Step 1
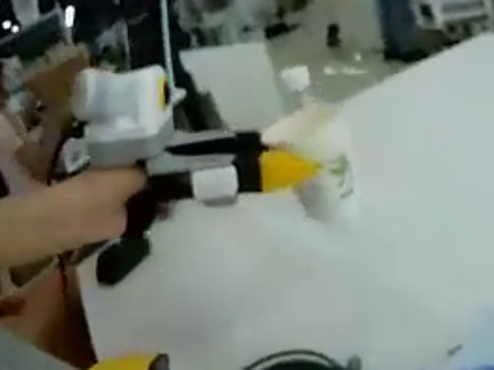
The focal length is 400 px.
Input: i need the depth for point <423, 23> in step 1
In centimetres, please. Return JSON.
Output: {"value_cm": 258.2}
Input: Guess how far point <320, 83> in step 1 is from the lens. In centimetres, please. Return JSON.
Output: {"value_cm": 373.6}
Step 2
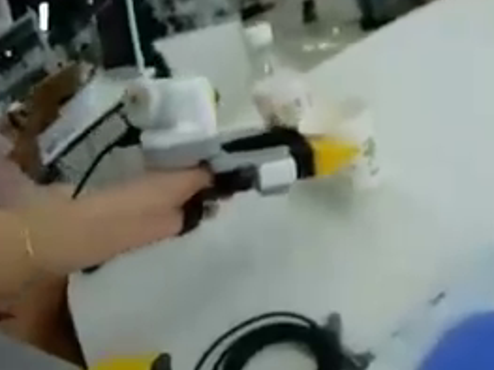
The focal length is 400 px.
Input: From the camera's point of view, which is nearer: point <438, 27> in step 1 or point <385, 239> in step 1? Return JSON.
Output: {"value": "point <385, 239> in step 1"}
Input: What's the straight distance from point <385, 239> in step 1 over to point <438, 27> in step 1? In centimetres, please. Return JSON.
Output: {"value_cm": 265.5}
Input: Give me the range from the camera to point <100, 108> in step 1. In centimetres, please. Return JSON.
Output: {"value_cm": 27.9}
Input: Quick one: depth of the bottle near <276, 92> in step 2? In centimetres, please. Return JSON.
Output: {"value_cm": 40.8}
